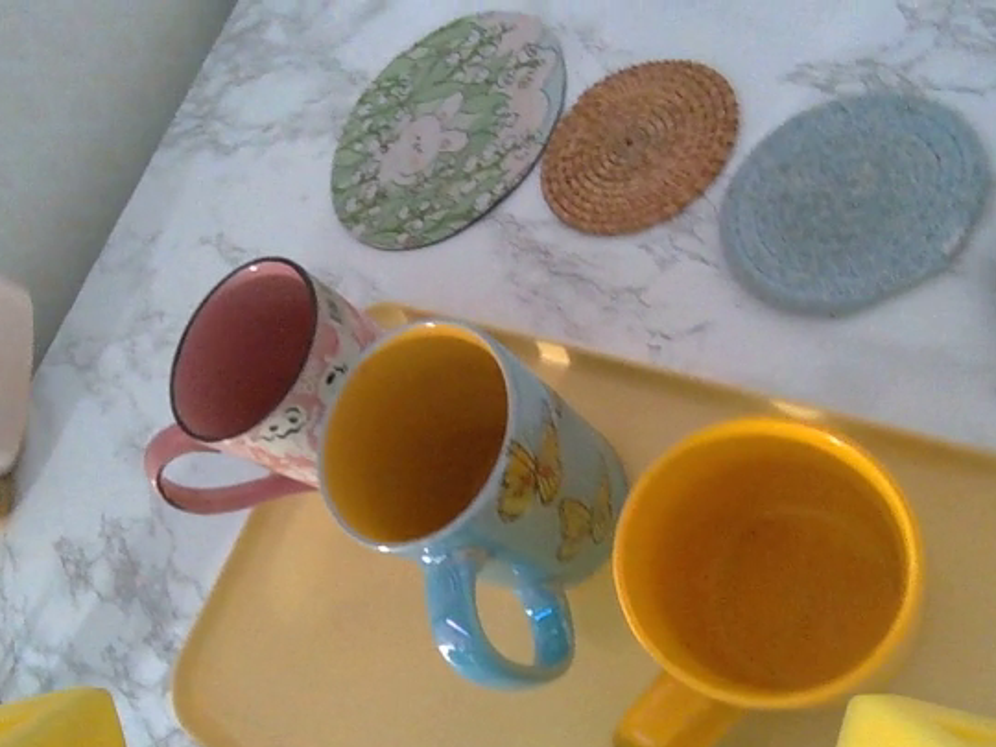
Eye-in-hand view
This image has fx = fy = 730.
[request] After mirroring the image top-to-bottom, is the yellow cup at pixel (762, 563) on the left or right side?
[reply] Right.
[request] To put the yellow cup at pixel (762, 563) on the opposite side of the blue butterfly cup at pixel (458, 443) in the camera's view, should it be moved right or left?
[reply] Left.
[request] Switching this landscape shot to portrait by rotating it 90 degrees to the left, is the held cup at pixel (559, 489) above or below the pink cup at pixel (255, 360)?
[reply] Above.
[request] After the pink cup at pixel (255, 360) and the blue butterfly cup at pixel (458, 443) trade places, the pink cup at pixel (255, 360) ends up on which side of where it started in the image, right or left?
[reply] Right.
